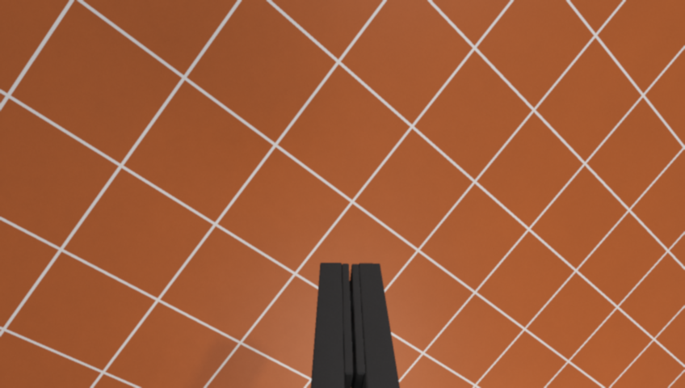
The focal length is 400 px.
Say the depth of point (x=389, y=22).
=> 18.8 cm
How far away does point (x=132, y=270) sit from the point where this was shot?
=> 19.5 cm
What is the distance between the camera and point (x=665, y=147)?
=> 24.1 cm
From where the camera stands, is point (x=670, y=145) or point (x=50, y=7) closer?
=> point (x=50, y=7)
Estimate how far from the lens point (x=629, y=3) is.
=> 21.0 cm
I need to know if point (x=44, y=223) is closer than 12 cm to the camera.
=> no
